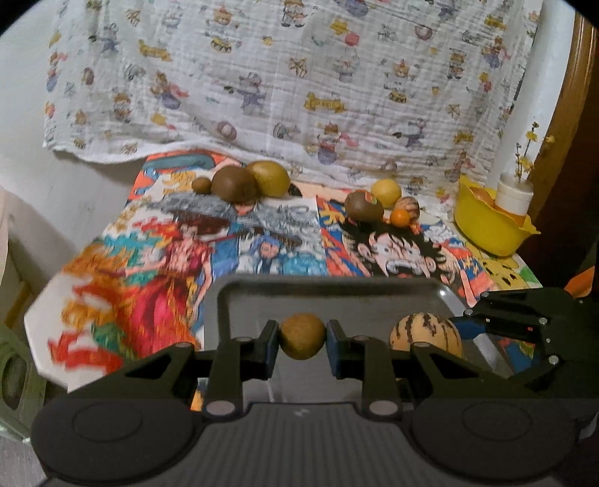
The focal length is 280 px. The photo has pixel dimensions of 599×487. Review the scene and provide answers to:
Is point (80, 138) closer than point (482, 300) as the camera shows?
No

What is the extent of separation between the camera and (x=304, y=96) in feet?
1.329

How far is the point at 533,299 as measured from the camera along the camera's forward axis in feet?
0.528

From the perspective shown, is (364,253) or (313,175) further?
(313,175)

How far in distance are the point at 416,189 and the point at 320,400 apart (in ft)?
1.683

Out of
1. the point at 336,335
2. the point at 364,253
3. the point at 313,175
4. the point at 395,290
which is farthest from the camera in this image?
the point at 313,175

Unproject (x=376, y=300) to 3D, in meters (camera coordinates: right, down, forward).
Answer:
(0.083, 0.045, 0.299)

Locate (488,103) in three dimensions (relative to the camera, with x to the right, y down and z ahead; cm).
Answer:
(40.2, -33.7, 42.5)

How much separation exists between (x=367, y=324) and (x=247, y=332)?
120mm

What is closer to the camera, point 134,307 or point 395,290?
point 134,307

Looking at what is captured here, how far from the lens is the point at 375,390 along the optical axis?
0.066 meters

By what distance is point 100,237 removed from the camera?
0.227m

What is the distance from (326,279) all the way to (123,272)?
20.3 centimetres

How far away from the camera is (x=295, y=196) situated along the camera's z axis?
448mm

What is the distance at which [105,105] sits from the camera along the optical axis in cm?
34.8

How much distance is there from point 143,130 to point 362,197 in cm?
40.1

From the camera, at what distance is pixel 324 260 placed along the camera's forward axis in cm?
33.1

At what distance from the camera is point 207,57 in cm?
34.2

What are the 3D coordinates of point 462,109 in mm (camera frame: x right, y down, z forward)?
(324, -303, 430)

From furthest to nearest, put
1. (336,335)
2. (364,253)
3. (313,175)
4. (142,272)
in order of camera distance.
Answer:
(313,175) → (364,253) → (142,272) → (336,335)

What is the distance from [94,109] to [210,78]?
235mm

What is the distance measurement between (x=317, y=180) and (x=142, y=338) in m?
0.400

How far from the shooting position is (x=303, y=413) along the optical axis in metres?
0.057
